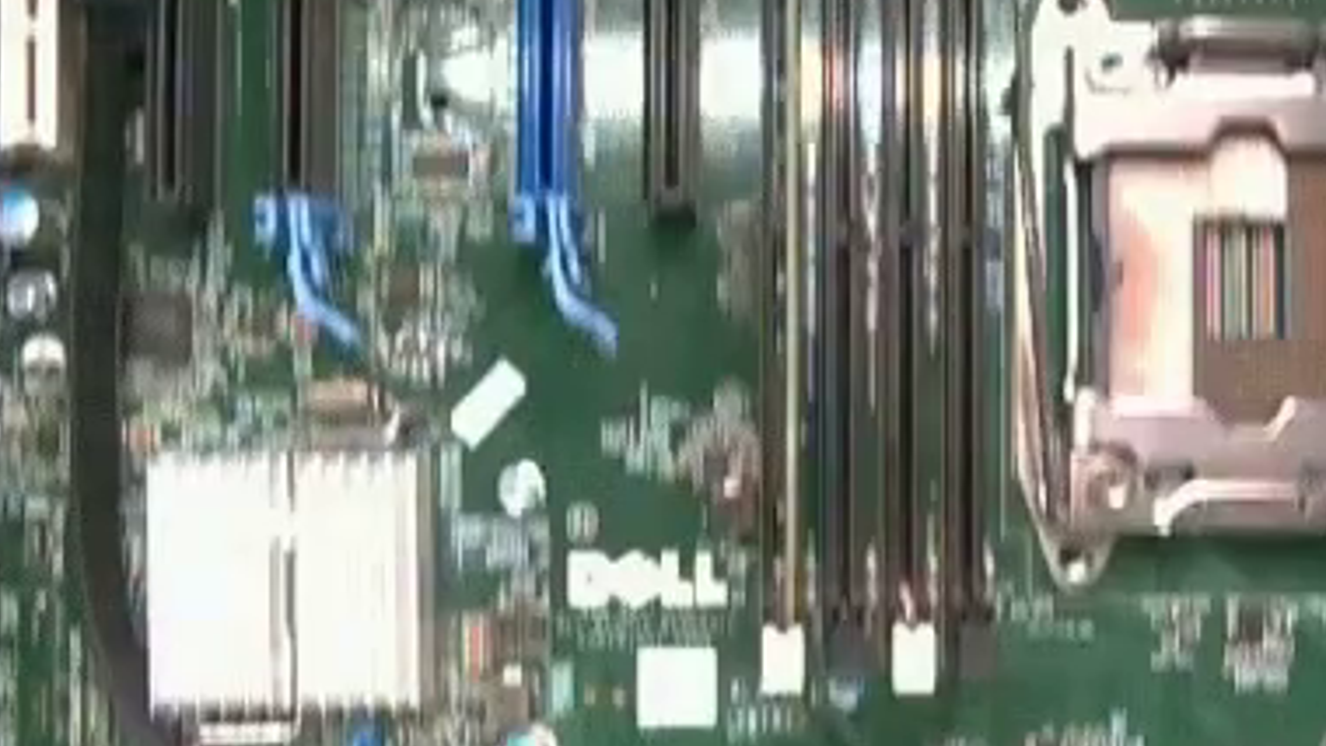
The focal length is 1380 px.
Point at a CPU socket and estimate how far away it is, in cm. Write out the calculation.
Pixel: (1233, 257)
Endpoints: (1234, 20), (1240, 532)
Apparent size = √((1240 − 1234)² + (532 − 20)²) = 512 px
Real size ≈ 8.6 cm
Distance = focal length × real size ÷ apparent size = 1380 × 8.6 ÷ 512 = 23.2 cm
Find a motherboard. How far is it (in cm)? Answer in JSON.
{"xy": [883, 267], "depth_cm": 23.2}
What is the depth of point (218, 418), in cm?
23.2
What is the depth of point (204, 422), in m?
0.232
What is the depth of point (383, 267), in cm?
23.3
